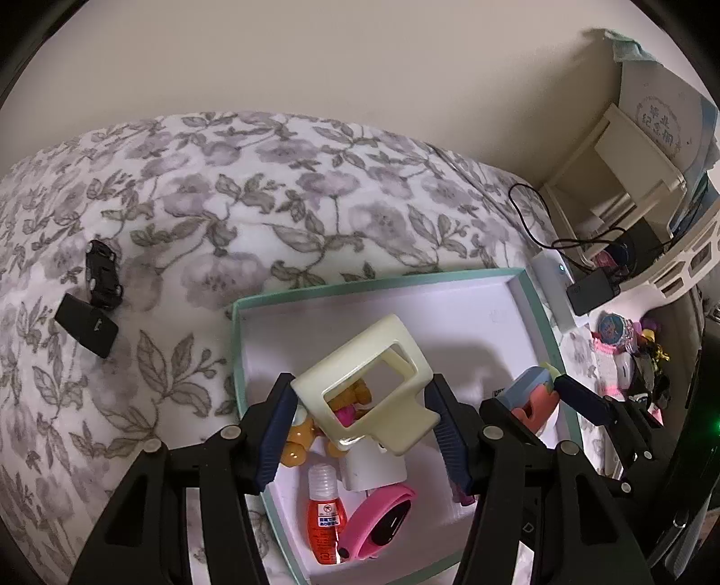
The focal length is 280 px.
Question: The surface at (521, 220) is how far from the camera?
Answer: The camera is 33.2 centimetres from the surface at (521, 220).

Question: Under 15 centimetres from the camera, the surface at (425, 351)?
Answer: nope

Question: Length of the straight line joining the surface at (256, 470) and the surface at (520, 444)?
Answer: Around 7.8 centimetres.

Question: Please compute the straight-line distance between the surface at (267, 225) and the surface at (439, 87).
Answer: Best guess: 35.4 centimetres.

Question: What's the distance between the surface at (425, 351) and the surface at (191, 391)?
Answer: 18.6 centimetres or so.

